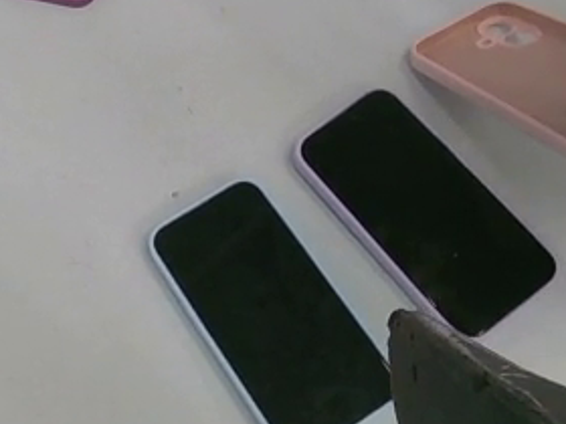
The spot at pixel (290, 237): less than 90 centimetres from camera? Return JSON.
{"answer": true}

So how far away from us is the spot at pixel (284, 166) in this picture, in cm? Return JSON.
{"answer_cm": 46.9}

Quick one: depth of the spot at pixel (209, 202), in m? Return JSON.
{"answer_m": 0.446}

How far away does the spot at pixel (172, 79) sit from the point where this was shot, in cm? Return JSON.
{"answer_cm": 48.8}

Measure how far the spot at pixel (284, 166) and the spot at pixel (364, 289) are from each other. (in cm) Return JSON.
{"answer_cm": 8.6}

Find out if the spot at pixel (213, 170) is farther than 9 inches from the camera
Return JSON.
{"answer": true}

